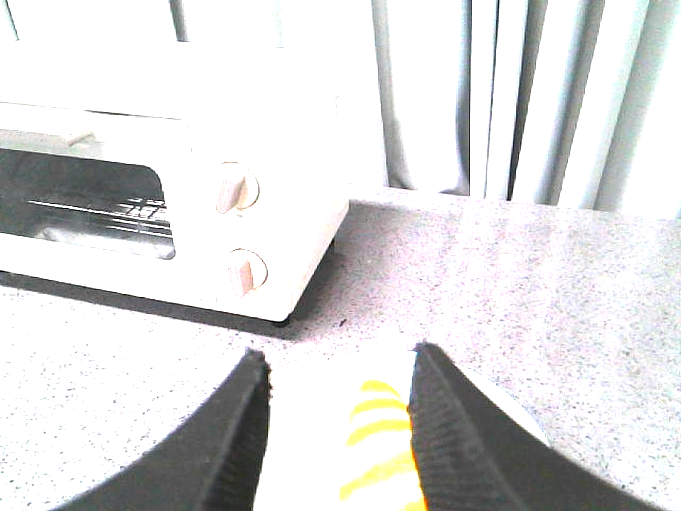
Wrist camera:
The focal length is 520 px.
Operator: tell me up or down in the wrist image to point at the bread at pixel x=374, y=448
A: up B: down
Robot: B
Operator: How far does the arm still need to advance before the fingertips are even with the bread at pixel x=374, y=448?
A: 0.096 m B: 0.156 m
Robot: B
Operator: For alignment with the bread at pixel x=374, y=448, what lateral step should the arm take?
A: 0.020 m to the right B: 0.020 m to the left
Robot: A
